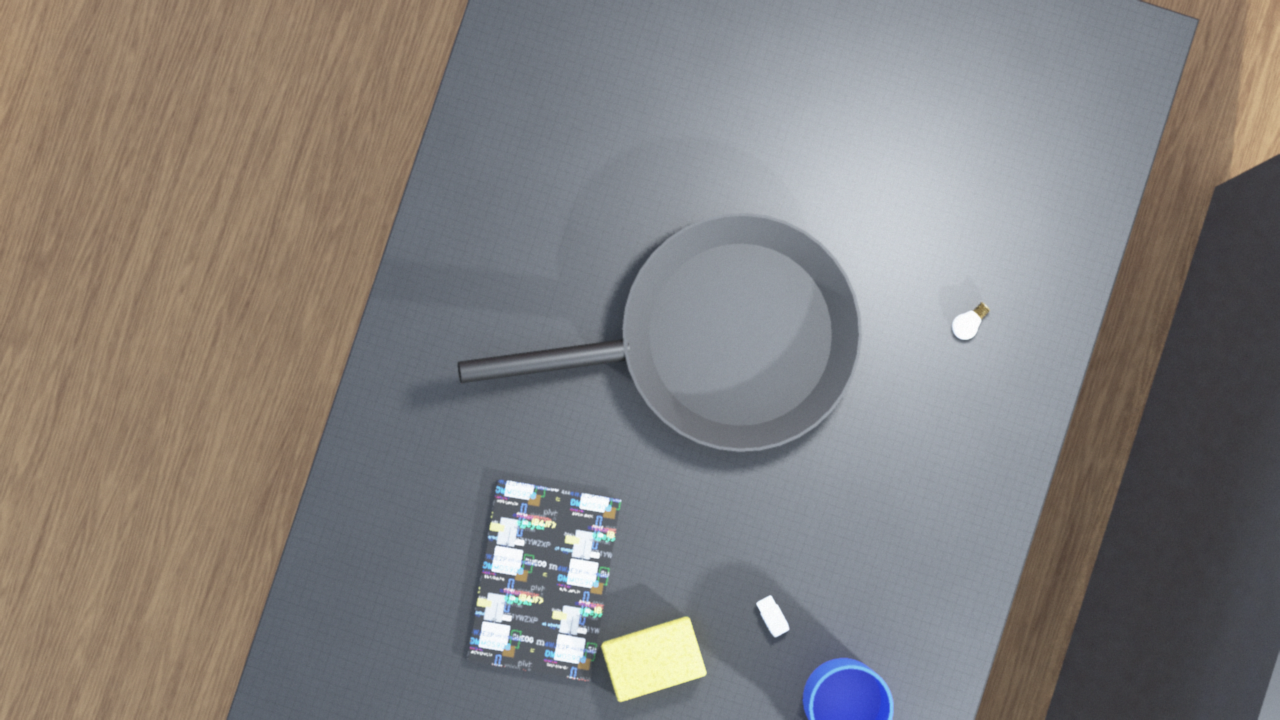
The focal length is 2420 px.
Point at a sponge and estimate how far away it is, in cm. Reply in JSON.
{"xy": [653, 658], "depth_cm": 242.5}
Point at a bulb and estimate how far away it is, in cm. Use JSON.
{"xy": [969, 321], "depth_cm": 245.4}
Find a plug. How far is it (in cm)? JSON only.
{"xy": [772, 616], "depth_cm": 244.8}
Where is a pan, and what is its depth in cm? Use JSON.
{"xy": [726, 334], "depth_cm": 247.3}
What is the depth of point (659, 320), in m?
2.47
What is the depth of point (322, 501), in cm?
246.9
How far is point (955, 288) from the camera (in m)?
2.48
